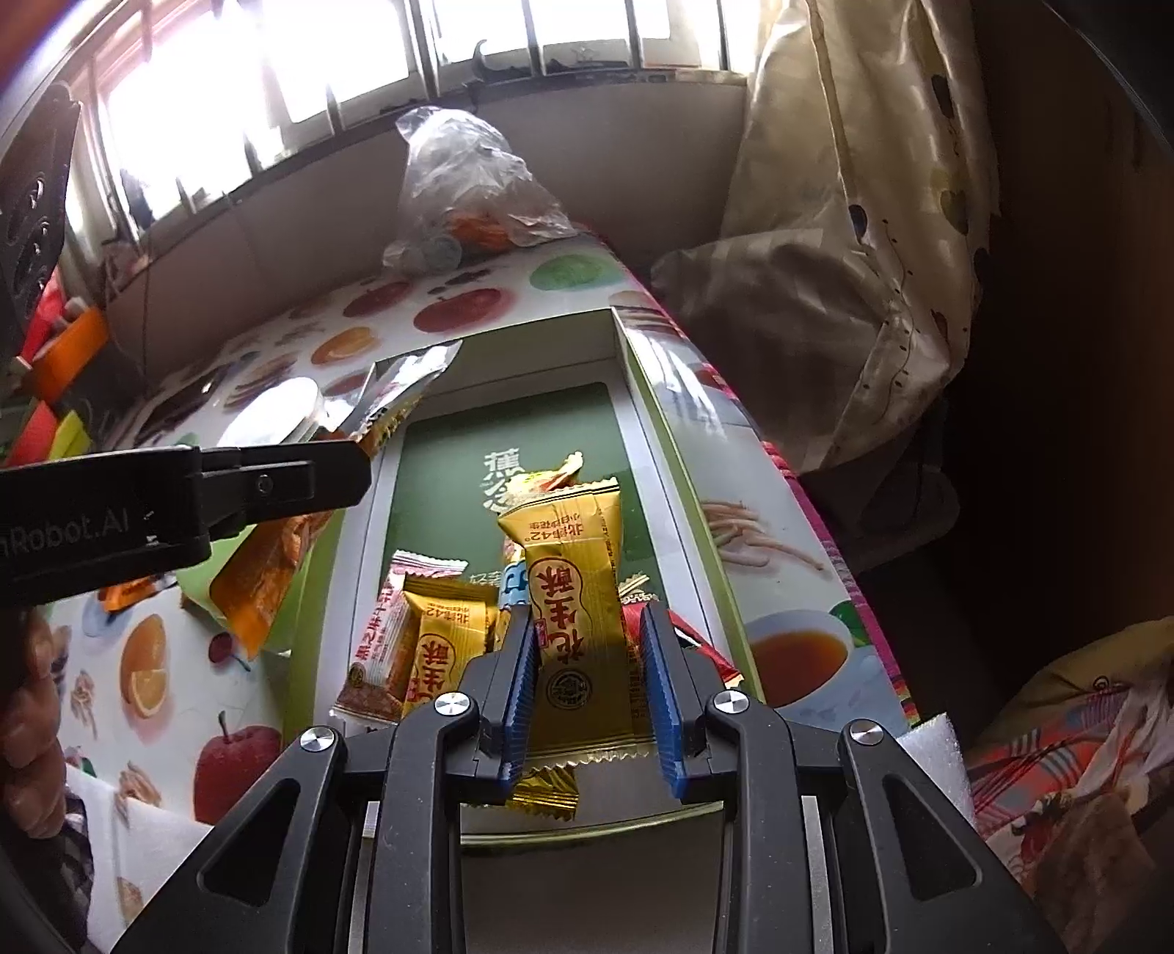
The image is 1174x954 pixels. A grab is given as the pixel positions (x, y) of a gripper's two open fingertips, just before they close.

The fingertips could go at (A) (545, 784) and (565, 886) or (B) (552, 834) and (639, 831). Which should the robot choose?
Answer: A

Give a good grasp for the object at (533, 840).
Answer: [[588, 795], [602, 872]]

